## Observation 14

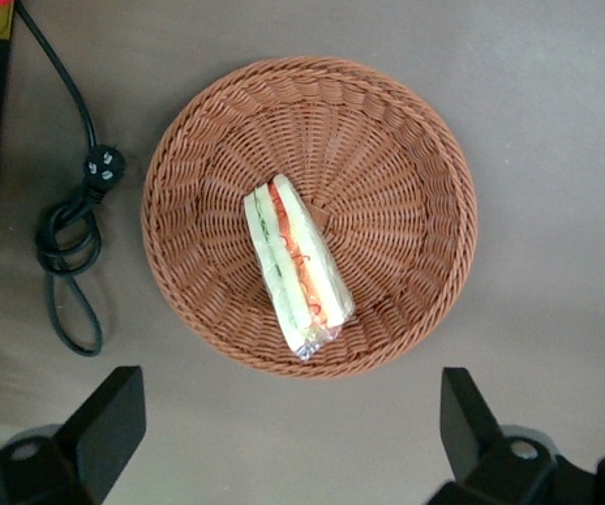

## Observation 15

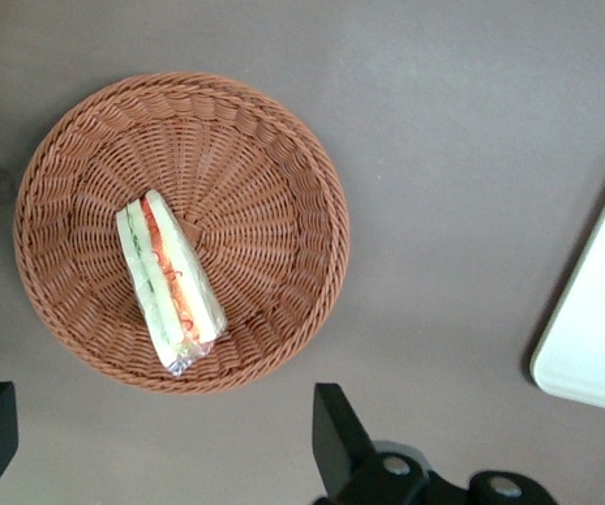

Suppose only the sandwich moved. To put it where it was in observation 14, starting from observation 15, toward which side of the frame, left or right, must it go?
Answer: right
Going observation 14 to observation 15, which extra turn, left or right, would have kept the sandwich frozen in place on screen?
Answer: left
